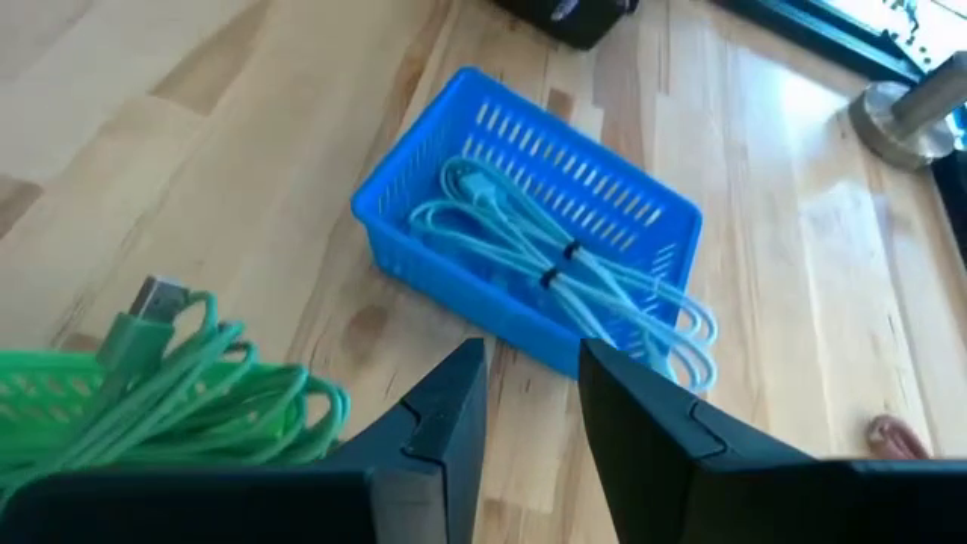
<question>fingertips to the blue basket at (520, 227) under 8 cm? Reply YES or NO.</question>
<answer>NO</answer>
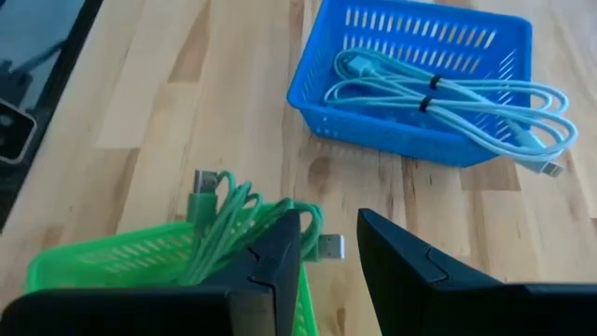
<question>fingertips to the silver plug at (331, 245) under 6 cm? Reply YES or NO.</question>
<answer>YES</answer>
